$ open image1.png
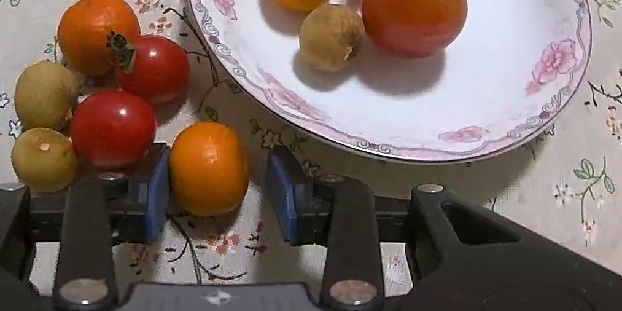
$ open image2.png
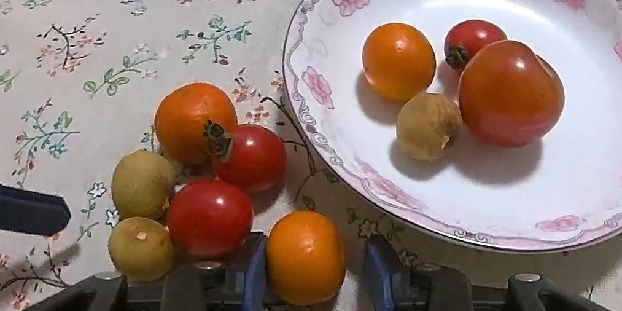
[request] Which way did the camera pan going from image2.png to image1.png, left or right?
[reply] Right
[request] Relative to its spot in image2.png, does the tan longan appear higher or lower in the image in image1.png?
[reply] Higher
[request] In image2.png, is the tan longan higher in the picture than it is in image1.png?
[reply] No
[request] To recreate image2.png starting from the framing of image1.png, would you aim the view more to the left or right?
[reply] Left
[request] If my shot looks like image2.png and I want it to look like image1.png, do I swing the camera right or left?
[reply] Right
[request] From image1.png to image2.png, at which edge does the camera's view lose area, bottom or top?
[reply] Bottom
